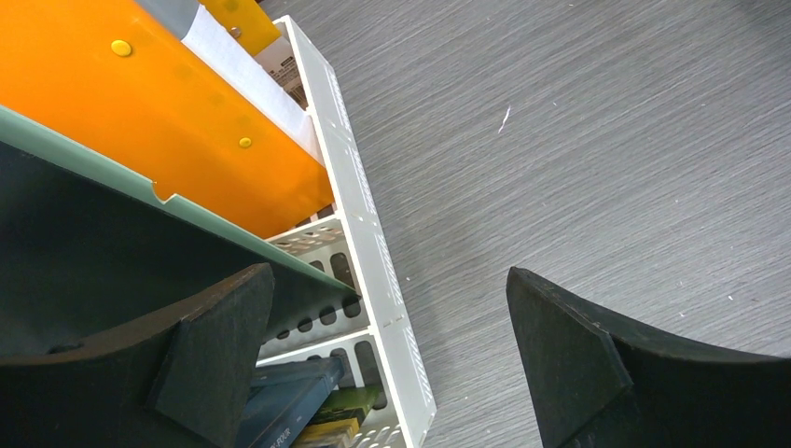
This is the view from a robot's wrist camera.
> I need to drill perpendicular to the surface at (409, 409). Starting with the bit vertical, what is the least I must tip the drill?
Around 88°
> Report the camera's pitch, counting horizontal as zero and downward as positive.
Around 75°
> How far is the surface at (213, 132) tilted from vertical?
Around 14°
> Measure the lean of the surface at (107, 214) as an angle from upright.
Around 14°
